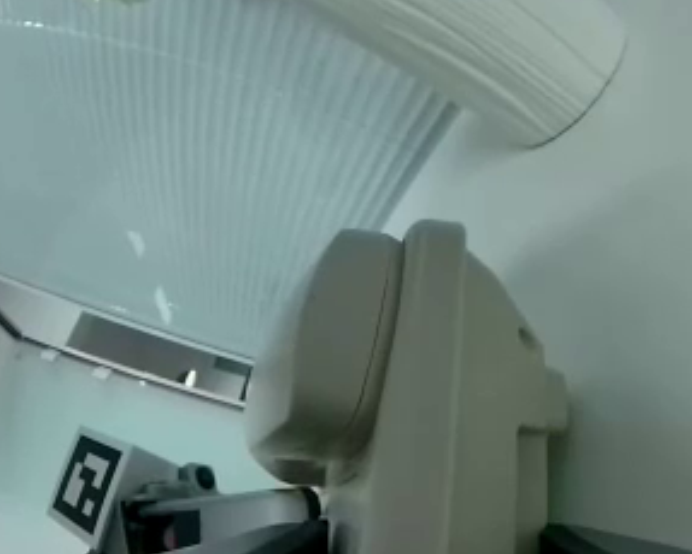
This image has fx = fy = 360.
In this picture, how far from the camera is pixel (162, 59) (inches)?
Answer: It's 17.6 in away.
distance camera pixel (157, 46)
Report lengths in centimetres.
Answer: It's 43.5 cm away.
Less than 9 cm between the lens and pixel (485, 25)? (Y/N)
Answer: N
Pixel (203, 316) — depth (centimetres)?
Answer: 97.0 cm, roughly.
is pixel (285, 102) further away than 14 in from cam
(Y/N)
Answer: Y
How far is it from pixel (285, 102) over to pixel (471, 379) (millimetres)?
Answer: Close to 475 mm.
